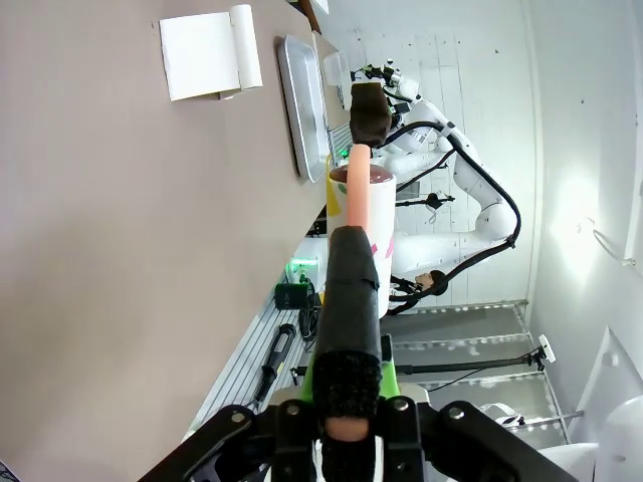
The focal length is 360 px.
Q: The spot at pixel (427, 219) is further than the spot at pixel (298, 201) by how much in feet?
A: 9.6
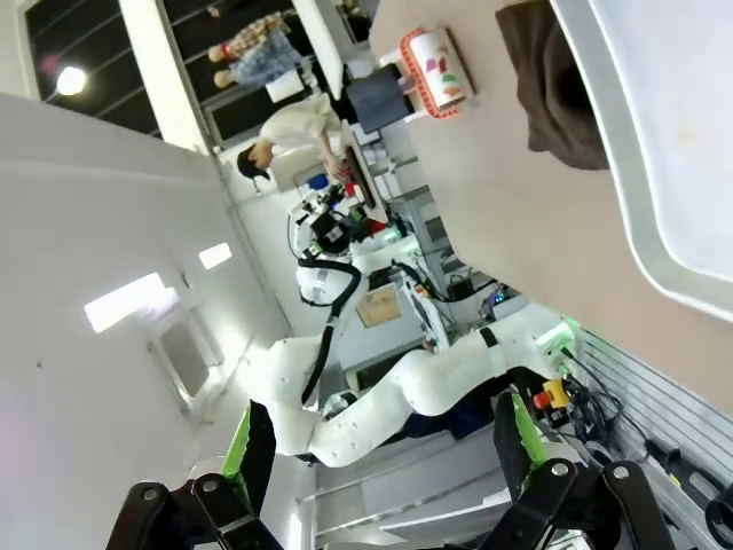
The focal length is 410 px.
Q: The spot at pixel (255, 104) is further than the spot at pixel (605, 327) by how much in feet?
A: 15.5
